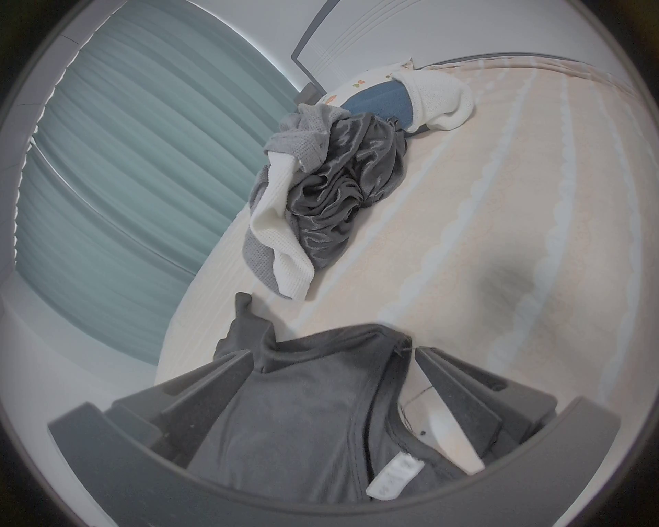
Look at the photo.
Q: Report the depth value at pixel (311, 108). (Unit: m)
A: Roughly 0.177 m.
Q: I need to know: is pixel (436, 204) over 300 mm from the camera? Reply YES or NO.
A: NO
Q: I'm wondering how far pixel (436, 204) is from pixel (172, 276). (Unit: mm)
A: They're about 1840 mm apart.
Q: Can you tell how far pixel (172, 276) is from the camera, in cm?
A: Around 124.1 cm.
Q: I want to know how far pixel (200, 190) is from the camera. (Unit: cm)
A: Maybe 108.7 cm.
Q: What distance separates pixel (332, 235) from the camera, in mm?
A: I'd estimate 179 mm.
